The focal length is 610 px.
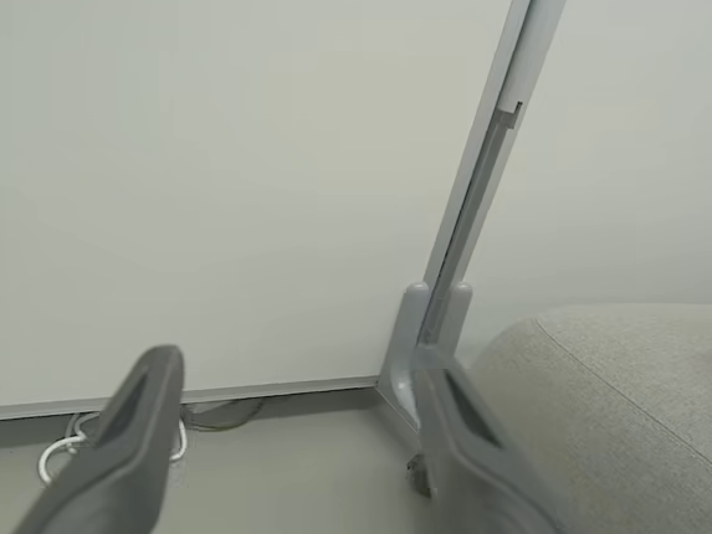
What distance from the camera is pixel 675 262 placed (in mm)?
1123

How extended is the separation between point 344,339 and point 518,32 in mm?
453

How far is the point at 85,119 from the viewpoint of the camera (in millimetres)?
592

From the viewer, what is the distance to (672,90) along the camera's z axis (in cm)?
91.9

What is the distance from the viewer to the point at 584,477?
493 mm

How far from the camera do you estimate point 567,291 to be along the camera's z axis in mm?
1032

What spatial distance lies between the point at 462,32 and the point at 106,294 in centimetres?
51.2

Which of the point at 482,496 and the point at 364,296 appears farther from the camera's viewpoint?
the point at 364,296

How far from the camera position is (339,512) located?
2.498 ft

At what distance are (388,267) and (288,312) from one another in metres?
0.151

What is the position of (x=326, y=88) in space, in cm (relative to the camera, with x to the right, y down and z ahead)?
(-3.4, -19.7, 69.1)

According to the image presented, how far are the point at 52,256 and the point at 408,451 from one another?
568 millimetres

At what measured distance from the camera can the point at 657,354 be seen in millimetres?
547

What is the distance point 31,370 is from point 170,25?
0.413 meters

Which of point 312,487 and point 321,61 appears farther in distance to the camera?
point 312,487

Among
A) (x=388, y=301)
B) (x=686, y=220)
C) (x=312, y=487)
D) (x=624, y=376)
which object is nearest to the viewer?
(x=624, y=376)

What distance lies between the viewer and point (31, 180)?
59.1 centimetres

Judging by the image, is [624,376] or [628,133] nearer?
[624,376]

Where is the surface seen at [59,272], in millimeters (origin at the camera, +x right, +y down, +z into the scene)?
(-323, 5, 642)

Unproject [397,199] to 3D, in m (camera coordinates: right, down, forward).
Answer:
(0.052, -0.087, 0.801)

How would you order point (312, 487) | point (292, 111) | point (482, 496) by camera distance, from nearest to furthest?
point (482, 496)
point (292, 111)
point (312, 487)

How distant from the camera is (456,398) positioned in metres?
0.085

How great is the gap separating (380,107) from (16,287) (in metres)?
0.456
